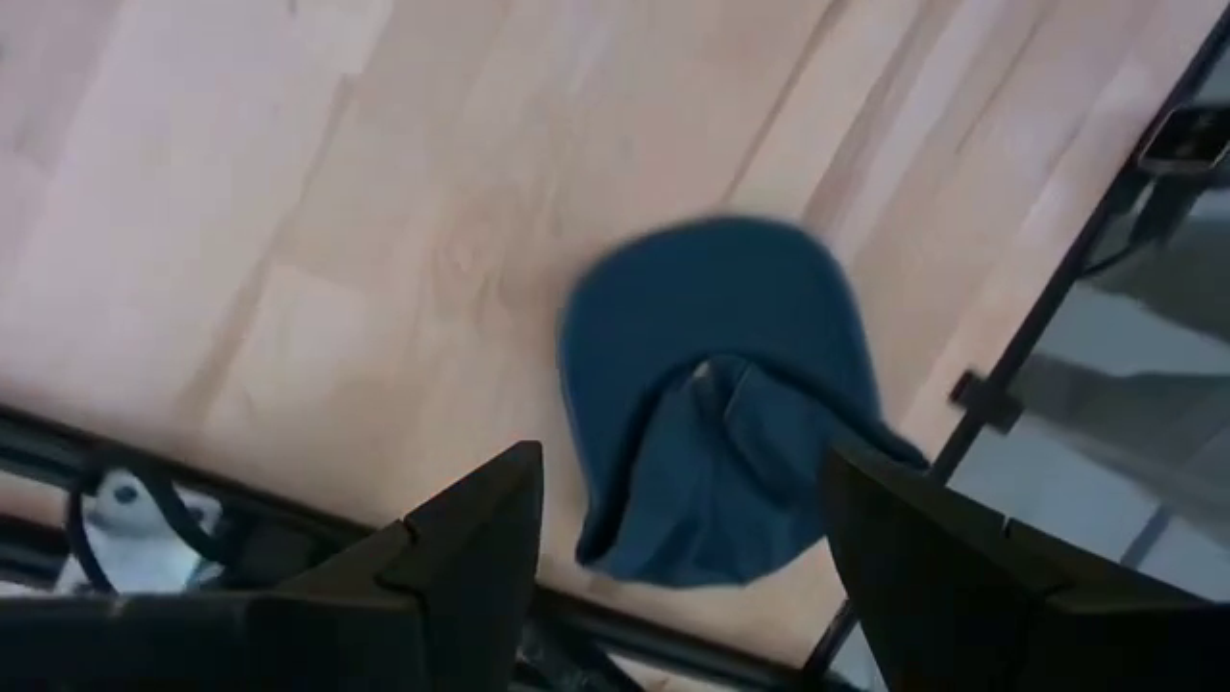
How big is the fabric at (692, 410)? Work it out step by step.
Real size ≈ 16.9 cm
Opposite edges: (580, 460), (861, 336)
Size in the image = √((861 − 580)² + (460 − 336)²) = 307 px
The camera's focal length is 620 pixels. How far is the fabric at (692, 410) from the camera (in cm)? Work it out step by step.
Depth = focal length × real size / size in the image = 620 × 16.9 / 307 = 34.1 cm
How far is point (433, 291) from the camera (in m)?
0.325
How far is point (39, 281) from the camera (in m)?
0.281
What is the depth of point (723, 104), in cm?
33.5
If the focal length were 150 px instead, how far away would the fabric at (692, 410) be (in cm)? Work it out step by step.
Depth = focal length × real size / size in the image = 150 × 16.9 / 307 = 8.3 cm
